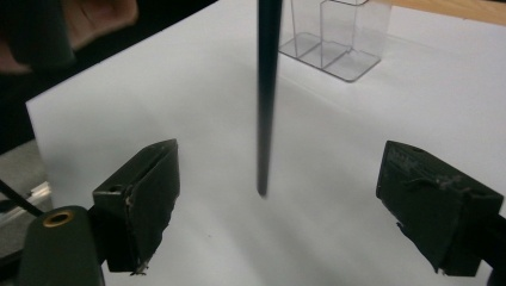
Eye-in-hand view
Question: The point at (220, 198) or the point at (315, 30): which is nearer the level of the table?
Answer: The point at (220, 198) is lower.

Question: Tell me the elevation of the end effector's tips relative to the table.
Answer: I'd estimate 4.2 in.

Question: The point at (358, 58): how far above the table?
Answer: It's 0.9 in up.

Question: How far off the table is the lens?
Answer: It's 7.8 in up.

